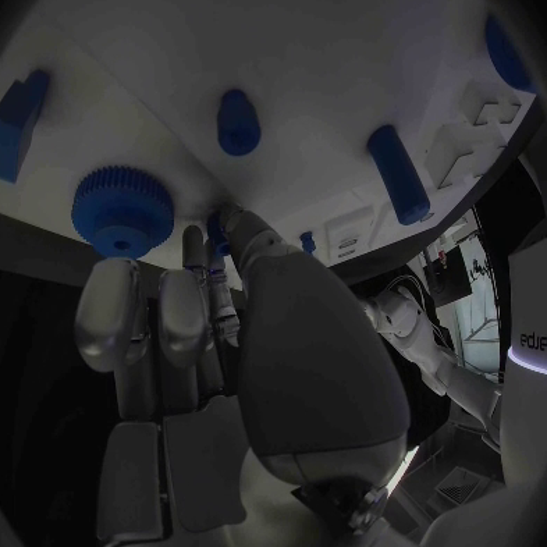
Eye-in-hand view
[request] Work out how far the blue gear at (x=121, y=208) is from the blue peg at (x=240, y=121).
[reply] 7.5 cm
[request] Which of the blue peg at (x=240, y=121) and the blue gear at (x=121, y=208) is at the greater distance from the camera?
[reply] The blue gear
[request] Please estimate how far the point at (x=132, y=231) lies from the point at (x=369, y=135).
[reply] 13.0 cm
